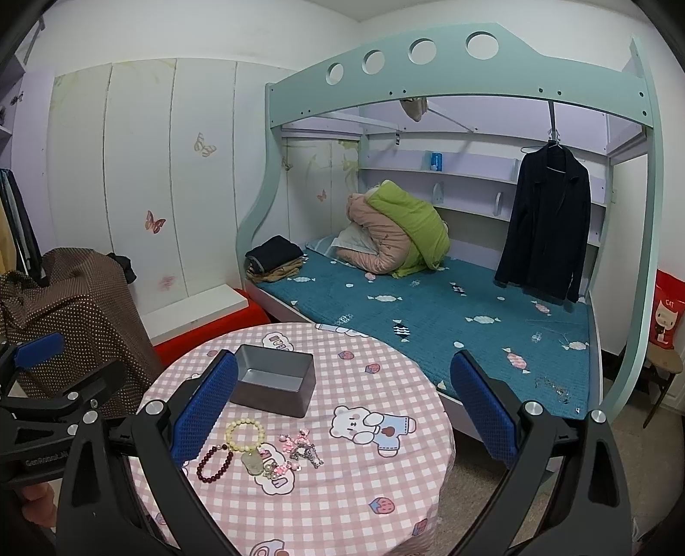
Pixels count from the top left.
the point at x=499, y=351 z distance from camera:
89.3 centimetres
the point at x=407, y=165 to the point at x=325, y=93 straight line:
98.9 centimetres
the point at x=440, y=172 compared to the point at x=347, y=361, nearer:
the point at x=347, y=361
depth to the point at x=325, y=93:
105.9 centimetres
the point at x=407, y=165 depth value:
186.6 centimetres
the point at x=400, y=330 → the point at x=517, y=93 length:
99.9 centimetres
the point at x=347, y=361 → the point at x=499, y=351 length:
71.8 centimetres
